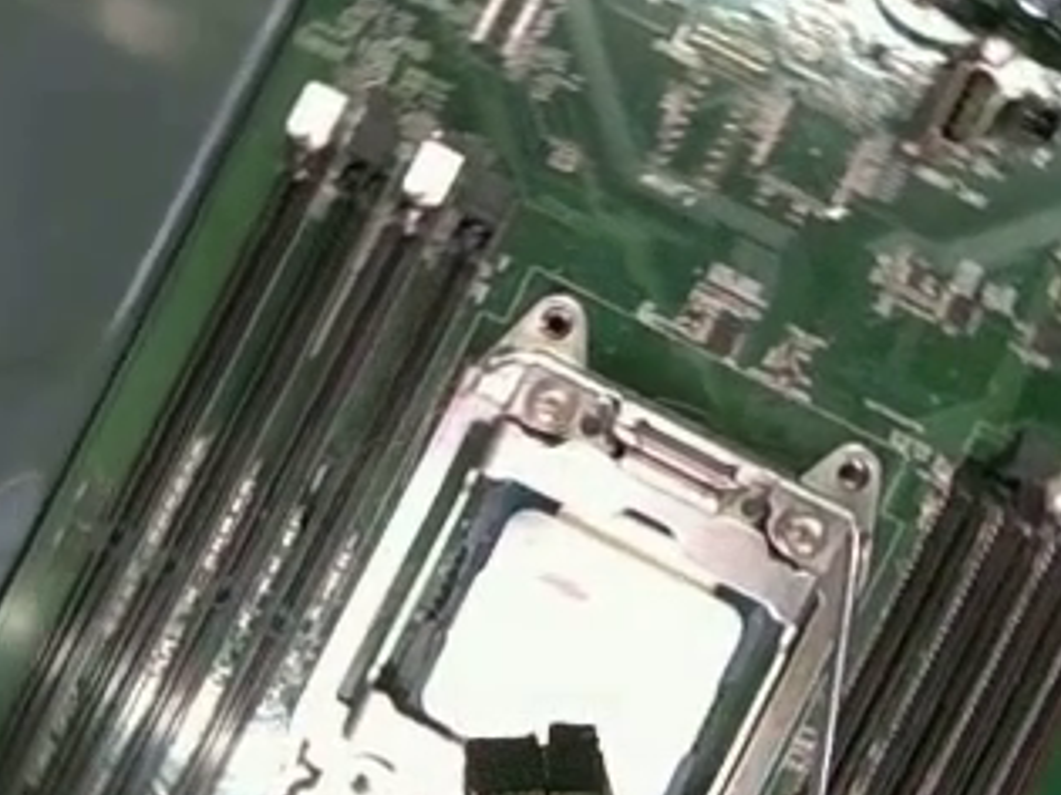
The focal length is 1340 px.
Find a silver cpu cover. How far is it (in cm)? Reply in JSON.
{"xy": [591, 564], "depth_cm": 21.7}
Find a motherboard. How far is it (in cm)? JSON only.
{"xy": [732, 328], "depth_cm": 22.6}
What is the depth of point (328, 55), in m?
0.228
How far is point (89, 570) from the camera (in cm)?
22.2
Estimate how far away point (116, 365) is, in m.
0.229
